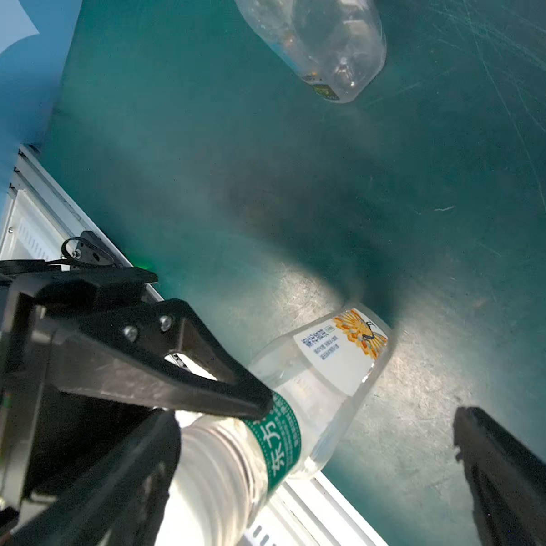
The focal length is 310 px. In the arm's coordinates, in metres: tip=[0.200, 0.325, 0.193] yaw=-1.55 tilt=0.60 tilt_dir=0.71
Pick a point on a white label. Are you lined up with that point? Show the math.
White label: pixel (335, 345)
Where the gripper would land if lowered vertically: (399, 318)
Error right in the picture ≈ -0.025 m
Error up in the picture ≈ -0.001 m
Picture right, in the arm's axes = (cos(yaw), sin(yaw)) = (cos(-1.55), sin(-1.55)) = (0.021, -1.000)
Picture up, in the arm's axes = (-sin(yaw), cos(yaw)) = (1.000, 0.021)
Move = error right × picture right + error up × picture up = -0.025 × (0.021, -1.000) + (-0.001) × (1.000, 0.021) = (-0.002, 0.025) m
Goal = tip + move = (0.200, 0.325) + (-0.002, 0.025) = (0.198, 0.350) m
Distance to move = √((-0.002)² + 0.025²) = 0.025 m
Lined up (within 0.02 m)? 0.025 ≥ 0.02, so no
